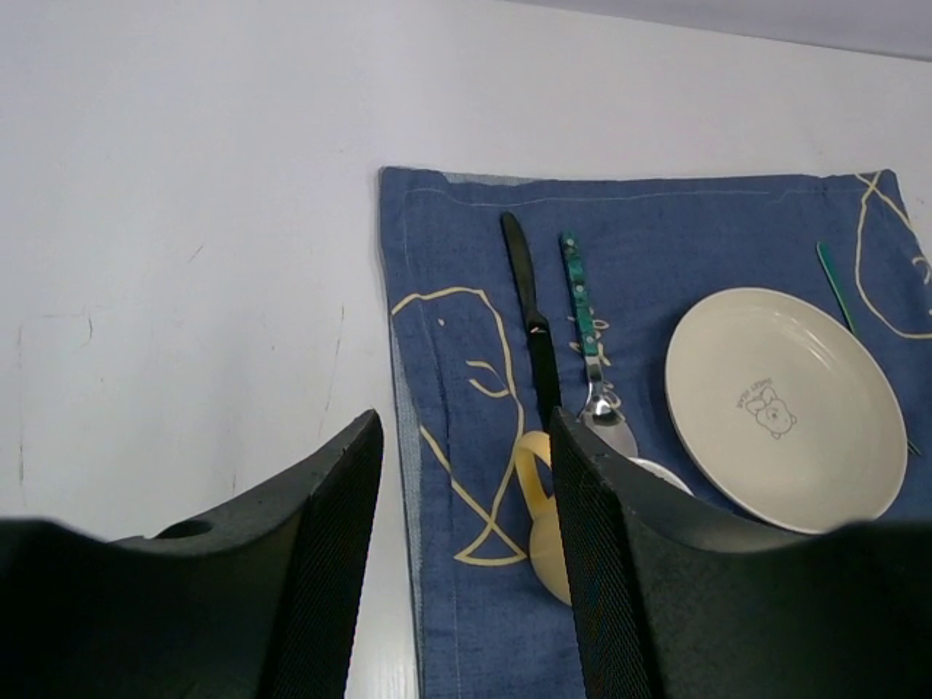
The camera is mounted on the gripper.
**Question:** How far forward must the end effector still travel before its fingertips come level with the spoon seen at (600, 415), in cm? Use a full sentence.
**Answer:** The approach-axis offset between the TCP and the spoon seen at (600, 415) is 14.4 cm.

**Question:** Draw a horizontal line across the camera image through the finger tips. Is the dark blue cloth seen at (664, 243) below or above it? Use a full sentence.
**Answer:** The dark blue cloth seen at (664, 243) appears above the finger tips in the camera image.

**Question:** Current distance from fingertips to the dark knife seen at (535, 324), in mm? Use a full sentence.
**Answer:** The distance from the fingertips to the dark knife seen at (535, 324) is 291 mm.

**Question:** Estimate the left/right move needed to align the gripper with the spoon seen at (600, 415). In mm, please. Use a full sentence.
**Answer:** To line the gripper up with the spoon seen at (600, 415), it needs to move 96 mm to the right.

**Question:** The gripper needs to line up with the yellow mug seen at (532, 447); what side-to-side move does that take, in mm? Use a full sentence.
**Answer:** The left/right displacement of the yellow mug seen at (532, 447) relative to the tool tip is 36 mm to the right.

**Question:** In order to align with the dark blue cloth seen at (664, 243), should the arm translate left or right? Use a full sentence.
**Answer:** To bring the tool in line with the dark blue cloth seen at (664, 243), nudge it right.

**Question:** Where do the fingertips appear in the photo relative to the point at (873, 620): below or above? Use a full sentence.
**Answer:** In the photo, the fingertips are above the point at (873, 620).

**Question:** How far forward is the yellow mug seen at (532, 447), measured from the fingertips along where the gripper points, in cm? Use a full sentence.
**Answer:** Measured along the approach axis, the fingertips are short of the yellow mug seen at (532, 447) by 7.8 cm.

